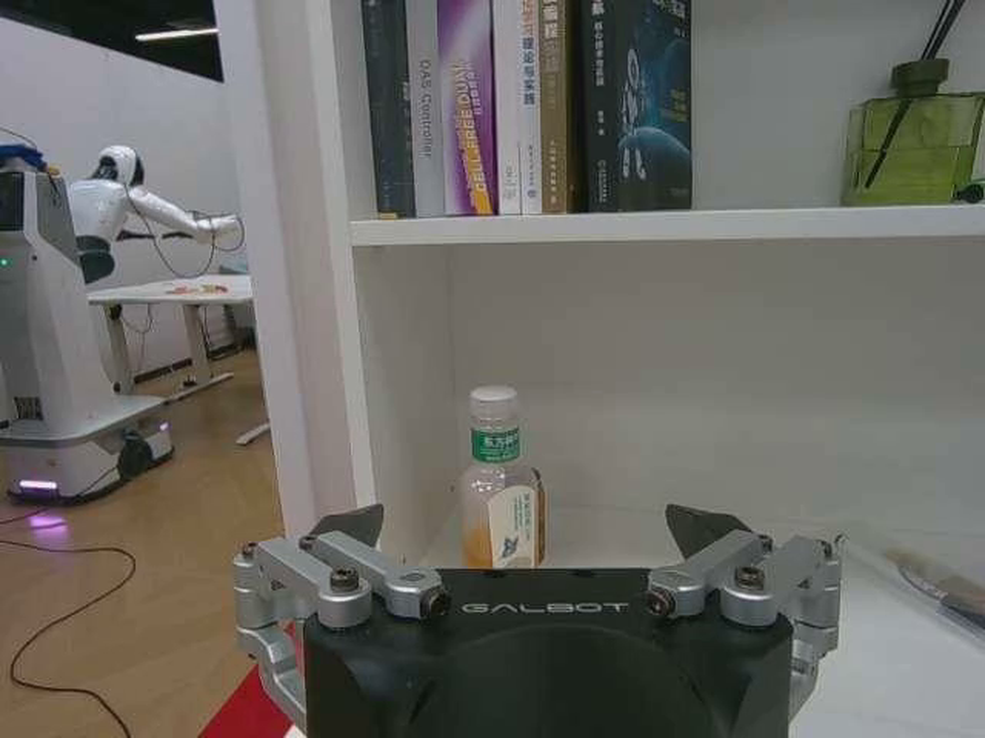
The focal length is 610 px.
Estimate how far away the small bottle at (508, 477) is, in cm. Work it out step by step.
Real size: about 6.8 cm
Edges: (460, 477), (539, 477)
Apparent size = 539 - 460 = 79 px
Distance = focal length * real size / apparent size = 610 * 6.8 / 79 = 52.5 cm
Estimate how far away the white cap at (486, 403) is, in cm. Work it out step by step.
Real size: about 3.9 cm
Edges: (470, 403), (517, 403)
Apparent size = 517 - 470 = 47 px
Distance = focal length * real size / apparent size = 610 * 3.9 / 47 = 50.6 cm
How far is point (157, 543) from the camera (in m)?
2.144
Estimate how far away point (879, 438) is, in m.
0.629
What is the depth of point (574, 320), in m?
0.672
